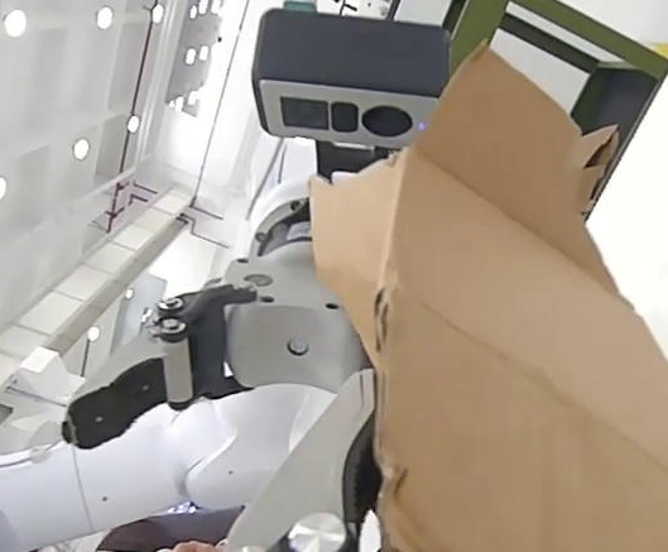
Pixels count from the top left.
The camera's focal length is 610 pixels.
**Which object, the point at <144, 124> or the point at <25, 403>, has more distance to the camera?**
the point at <144, 124>

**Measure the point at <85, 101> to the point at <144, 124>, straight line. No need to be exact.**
approx. 0.8 m

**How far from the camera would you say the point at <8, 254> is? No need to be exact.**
approx. 6.4 m

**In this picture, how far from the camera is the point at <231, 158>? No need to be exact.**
approx. 7.2 m

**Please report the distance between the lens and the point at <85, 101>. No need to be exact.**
approx. 6.9 m

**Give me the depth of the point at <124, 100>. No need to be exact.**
approx. 7.5 m

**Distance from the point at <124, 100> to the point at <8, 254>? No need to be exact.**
approx. 2.3 m

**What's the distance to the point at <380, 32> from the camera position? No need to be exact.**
approx. 0.2 m

